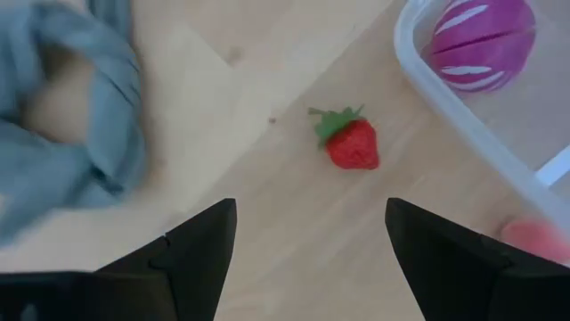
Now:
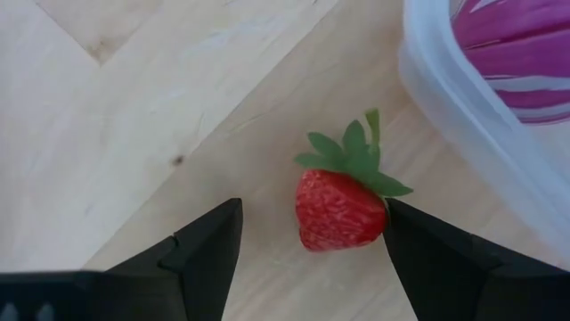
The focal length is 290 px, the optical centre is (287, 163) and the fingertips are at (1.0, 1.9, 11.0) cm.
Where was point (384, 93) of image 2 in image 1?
[391, 82]
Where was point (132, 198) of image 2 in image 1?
[246, 141]
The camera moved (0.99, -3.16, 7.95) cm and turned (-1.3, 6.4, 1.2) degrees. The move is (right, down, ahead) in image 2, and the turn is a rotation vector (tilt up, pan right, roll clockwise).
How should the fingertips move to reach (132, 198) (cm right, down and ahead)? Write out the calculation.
In image 1: (246, 141)
Lens distortion: small
Without the rotation = (246, 141) rotated by (1.3, -6.4, -1.2) degrees = (212, 135)
Parallax in x = 212 - 132 = 80 px
Pixels from centre = 212 - 287 = -75 px
Depth = (focal length * move right - pixels from centre * move ahead) / parallax = (290 * 0.99 - (-75) * 7.95) / 80 = (287.1 - (-596.25)) / 80 = 883.35 / 80 = 11.0 cm
Right of the camera = (x - centre x) * depth / focal length = (132 - 287) * 11.0 / 290 = -5.9 cm
Down from the camera = (y - centre y) * depth / focal length = (198 - 163) * 11.0 / 290 = 1.3 cm
From the fingertips = (right, down, depth) - fingertips = (-5.9, 1.3, 11.0) - (1.0, 1.9, 11.0) = (-6.9, -0.6, 0.0) cm
Between the fingers? no
